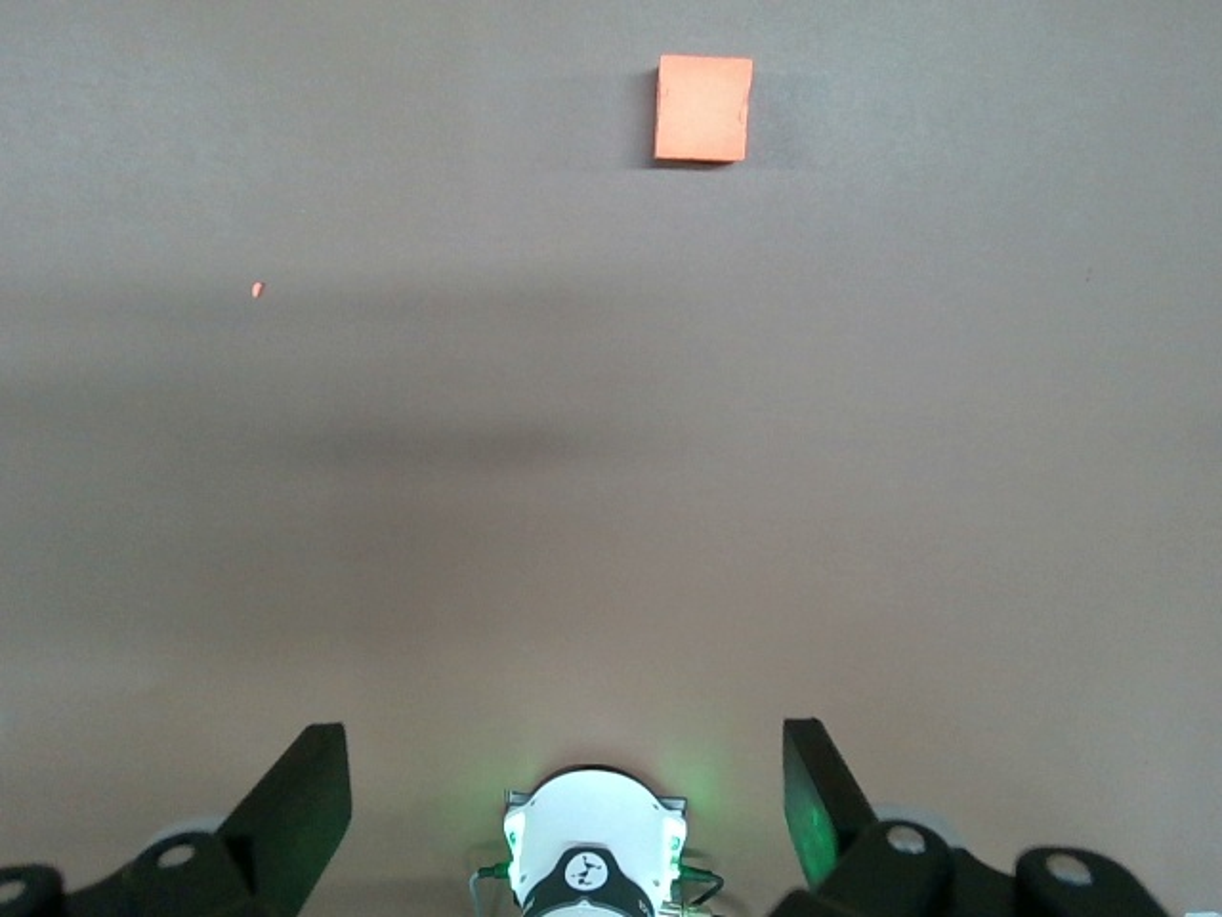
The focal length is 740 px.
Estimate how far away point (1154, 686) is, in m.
0.685
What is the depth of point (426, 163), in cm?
55.3
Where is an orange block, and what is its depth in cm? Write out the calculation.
Location: (703, 109)
Edge pixels: (656, 108), (749, 112)
Size in pixels = √((749 - 656)² + (112 - 108)²) = 93 px
True size ≈ 6.5 cm
Distance from the camera = focal length · true size / size in pixels = 740 · 6.5 / 93 = 51.7 cm
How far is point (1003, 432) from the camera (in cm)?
60.6
